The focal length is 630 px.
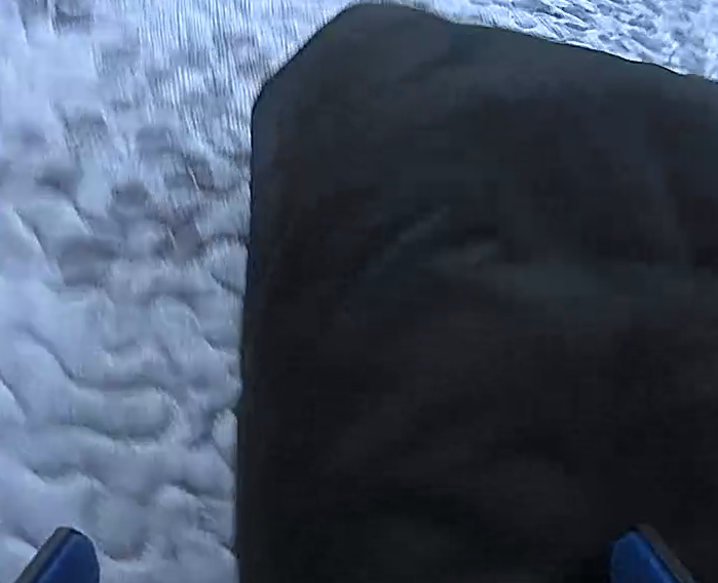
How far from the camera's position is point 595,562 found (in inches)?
4.42

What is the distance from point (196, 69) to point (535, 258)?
0.224 meters

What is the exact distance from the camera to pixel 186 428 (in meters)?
0.194

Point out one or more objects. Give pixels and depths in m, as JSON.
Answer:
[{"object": "black pants", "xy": [505, 406], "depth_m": 0.123}]

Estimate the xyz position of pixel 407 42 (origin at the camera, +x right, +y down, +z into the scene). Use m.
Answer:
(0.014, -0.074, 0.176)

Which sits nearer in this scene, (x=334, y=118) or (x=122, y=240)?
(x=334, y=118)

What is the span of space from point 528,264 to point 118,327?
14.2cm

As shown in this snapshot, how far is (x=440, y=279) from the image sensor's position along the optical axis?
0.449 ft

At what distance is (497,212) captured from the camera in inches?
5.66

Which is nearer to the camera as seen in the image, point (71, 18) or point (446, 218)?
point (446, 218)

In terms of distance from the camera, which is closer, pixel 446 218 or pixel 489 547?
pixel 489 547

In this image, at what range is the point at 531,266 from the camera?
0.138m

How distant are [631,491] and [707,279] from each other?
2.31 inches

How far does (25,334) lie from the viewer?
20.1 cm

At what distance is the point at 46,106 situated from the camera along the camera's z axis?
0.267m

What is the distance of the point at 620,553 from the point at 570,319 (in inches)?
1.98

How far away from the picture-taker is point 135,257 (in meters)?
0.227

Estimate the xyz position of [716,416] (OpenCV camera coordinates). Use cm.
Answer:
(8.2, 2.6, 12.6)
